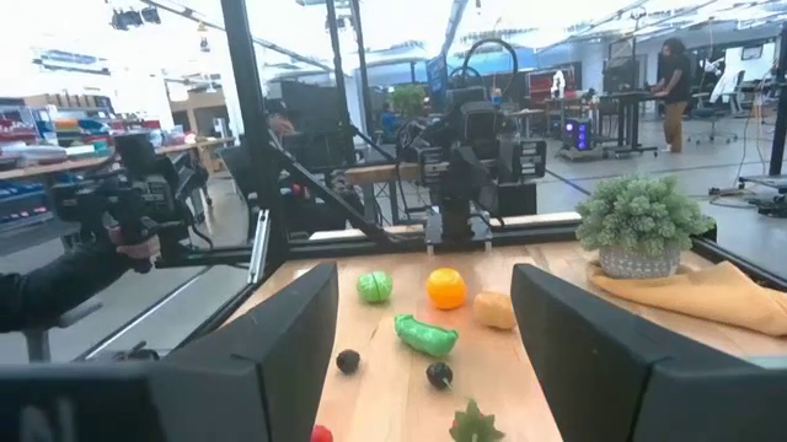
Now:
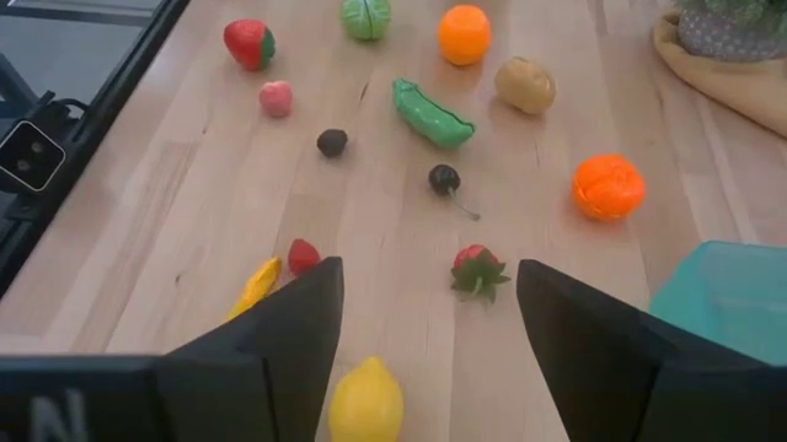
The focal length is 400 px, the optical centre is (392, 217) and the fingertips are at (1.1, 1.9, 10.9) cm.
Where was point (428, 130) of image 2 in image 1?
[423, 343]
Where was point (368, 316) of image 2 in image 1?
out of view
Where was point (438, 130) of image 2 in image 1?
[429, 340]
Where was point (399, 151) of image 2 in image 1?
[402, 365]
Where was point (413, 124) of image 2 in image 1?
[411, 343]
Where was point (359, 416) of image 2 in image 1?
out of view
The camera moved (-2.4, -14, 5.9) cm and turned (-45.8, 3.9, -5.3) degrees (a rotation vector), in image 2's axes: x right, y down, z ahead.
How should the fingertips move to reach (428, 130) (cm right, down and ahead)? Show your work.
Same point in image 1: (423, 343)
Lens distortion: small
Corrected for the turn = (423, 343) rotated by (45.8, -3.9, 5.3) degrees = (399, 3)
Shift in y = 3 - 130 = -127 px
Pixels from centre = 3 - 217 = -214 px
Depth = (focal length * move down - pixels from centre * move ahead) / shift = (400 * (-14) - (-214) * 5.9) / (-127) = (-5600 - (-1262.6)) / (-127) = -4337.4 / (-127) = 34.2 cm
Right of the camera = (x - centre x) * depth / focal length = (428 - 392) * 34.2 / 400 = 3.1 cm
Down from the camera = (y - centre y) * depth / focal length = (130 - 217) * 34.2 / 400 = -7.4 cm
From the fingertips = (right, down, depth) - fingertips = (3.1, -7.4, 34.2) - (1.1, 1.9, 10.9) = (2.0, -9.3, 23.3) cm
Would the fingertips close on that exact spot? no
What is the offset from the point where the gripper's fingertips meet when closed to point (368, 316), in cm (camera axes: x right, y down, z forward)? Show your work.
Same point in image 1: out of view, so can't triangulate
Depth by eye: about 27.9 cm
Right of the camera = (x - centre x) * depth / focal length = (368 - 392) * 27.9 / 400 = -1.7 cm
Down from the camera = (y - centre y) * depth / focal length = (316 - 217) * 27.9 / 400 = 6.9 cm
From the fingertips = (right, down, depth) - fingertips = (-1.7, 6.9, 27.9) - (1.1, 1.9, 10.9) = (-2.8, 5.0, 17.0) cm
Would the fingertips close on that exact spot? no
